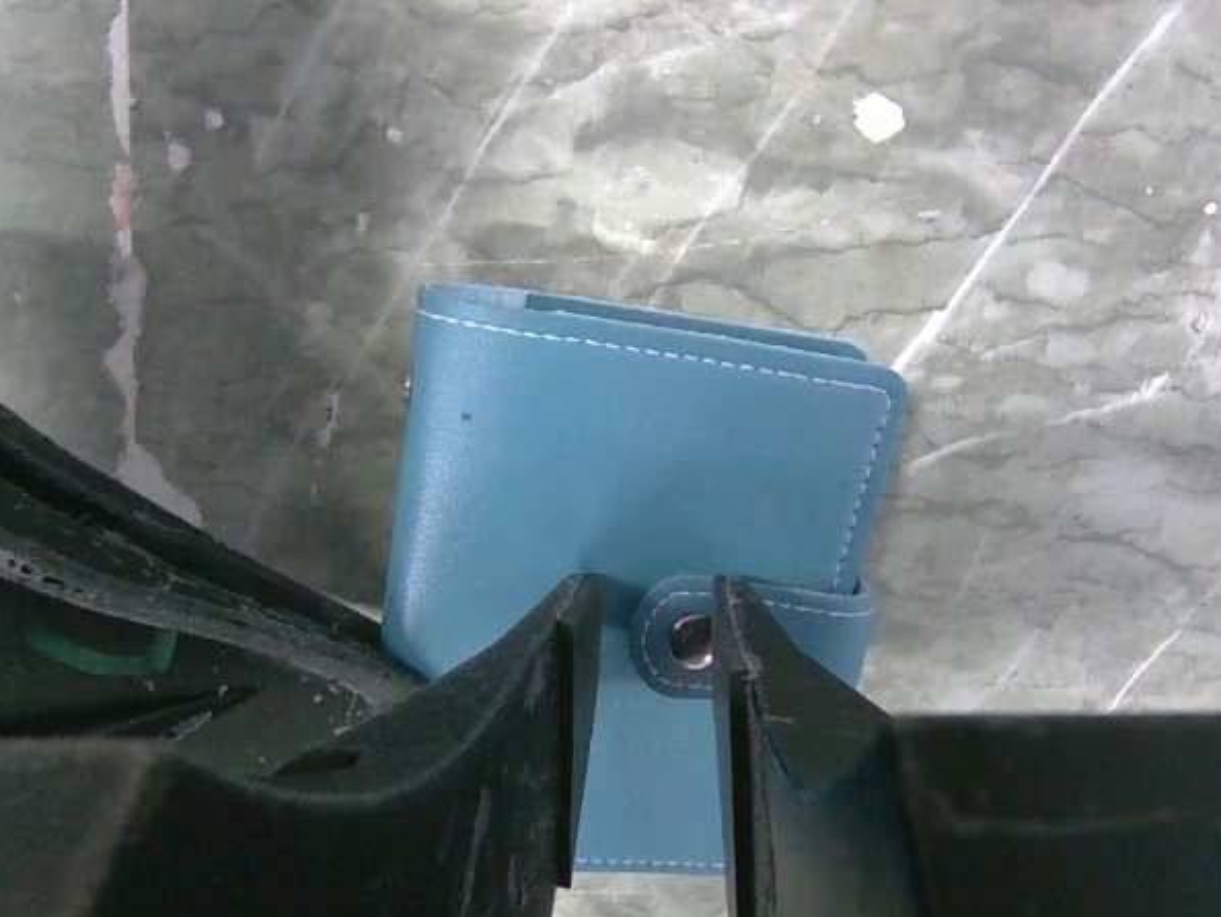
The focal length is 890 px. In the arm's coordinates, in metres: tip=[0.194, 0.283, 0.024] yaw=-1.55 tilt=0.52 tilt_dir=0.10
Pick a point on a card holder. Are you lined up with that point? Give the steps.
Card holder: pixel (650, 447)
Going straight down, the gripper lands at: (654, 601)
Gap right in the image: about 0.000 m
Gap up in the image: about 0.027 m
Image right, in the arm's axes = (cos(yaw), sin(yaw)) = (cos(-1.55), sin(-1.55)) = (0.021, -1.000)
Image up, in the arm's axes = (-sin(yaw), cos(yaw)) = (1.000, 0.021)
Move = gap right * image right + gap up * image up = 0.000 * (0.021, -1.000) + 0.027 * (1.000, 0.021) = (0.027, 0.001) m
Target = tip + move = (0.194, 0.283) + (0.027, 0.001) = (0.221, 0.284) m
Distance to move = sqrt(0.027^2 + 0.001^2) = 0.027 m
Lined up (within 0.02 m)? 0.027 >= 0.02, so no
